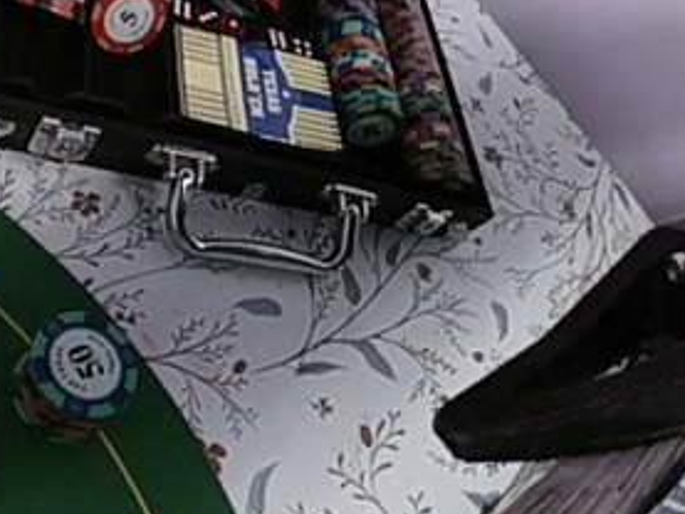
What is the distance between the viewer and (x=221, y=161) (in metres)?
0.386

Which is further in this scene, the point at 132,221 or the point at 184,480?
the point at 132,221

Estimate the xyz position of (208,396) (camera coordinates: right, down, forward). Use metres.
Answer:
(-0.057, 0.059, 0.353)

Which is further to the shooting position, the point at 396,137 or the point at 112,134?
the point at 396,137

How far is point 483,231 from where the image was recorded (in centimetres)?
52.6

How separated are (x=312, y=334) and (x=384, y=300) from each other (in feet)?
0.186

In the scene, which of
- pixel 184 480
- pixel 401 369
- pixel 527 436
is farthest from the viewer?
pixel 401 369

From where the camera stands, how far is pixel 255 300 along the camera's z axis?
1.288ft

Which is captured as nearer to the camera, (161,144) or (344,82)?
(161,144)

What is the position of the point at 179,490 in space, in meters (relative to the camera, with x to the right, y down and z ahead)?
(-0.065, 0.091, 0.320)

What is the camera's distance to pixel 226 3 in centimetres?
45.2

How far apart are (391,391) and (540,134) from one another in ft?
0.991

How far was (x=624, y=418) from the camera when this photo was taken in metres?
0.132

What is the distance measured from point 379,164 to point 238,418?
0.568 feet

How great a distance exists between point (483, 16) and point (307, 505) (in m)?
0.468

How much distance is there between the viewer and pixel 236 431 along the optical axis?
1.157 feet

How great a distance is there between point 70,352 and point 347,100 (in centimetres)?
22.9

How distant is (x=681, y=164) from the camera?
701 millimetres

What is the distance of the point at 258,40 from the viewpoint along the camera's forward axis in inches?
17.95

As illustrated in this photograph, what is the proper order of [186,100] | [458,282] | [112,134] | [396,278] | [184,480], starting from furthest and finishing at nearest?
[458,282], [396,278], [186,100], [112,134], [184,480]

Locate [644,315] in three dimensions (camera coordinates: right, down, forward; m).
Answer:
(0.063, 0.012, 0.168)

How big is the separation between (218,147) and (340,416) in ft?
0.446

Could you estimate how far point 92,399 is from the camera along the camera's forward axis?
28.1 cm
